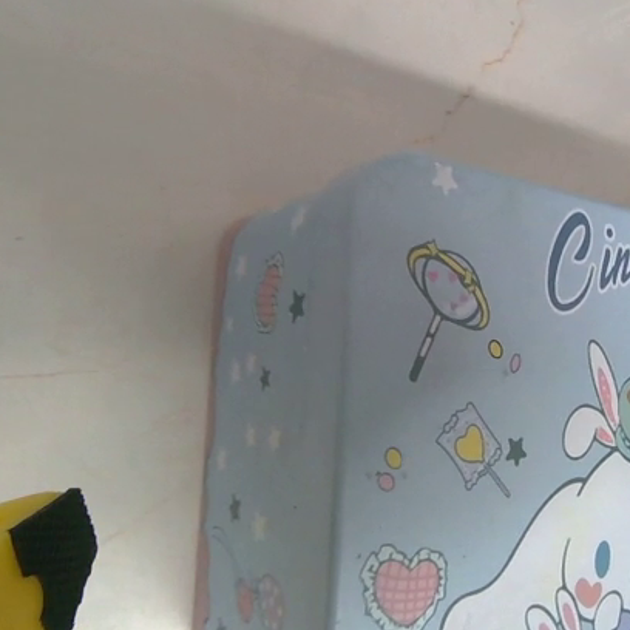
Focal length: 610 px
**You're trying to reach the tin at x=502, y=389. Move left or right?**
right

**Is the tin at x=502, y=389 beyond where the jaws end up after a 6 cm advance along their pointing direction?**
no

